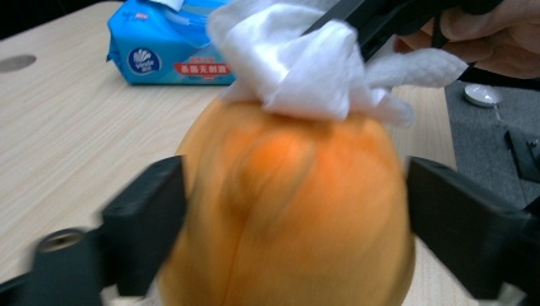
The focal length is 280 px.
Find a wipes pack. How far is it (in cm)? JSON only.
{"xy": [163, 52], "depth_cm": 28.0}
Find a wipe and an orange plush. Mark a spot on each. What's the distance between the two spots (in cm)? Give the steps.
Wipe: pixel (302, 73), depth ~ 7.2 cm
Orange plush: pixel (294, 239), depth ~ 7.5 cm
Difference across the image ~ 4.4 cm
Depth difference = 7.5 - 7.2 = 0.3 cm
Distance = sqrt(difference across the image**2 + depth difference**2) = sqrt(4.4**2 + 0.3**2) = 4.4 cm
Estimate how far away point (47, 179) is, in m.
0.22
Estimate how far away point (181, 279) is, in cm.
8.3
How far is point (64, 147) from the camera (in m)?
0.24
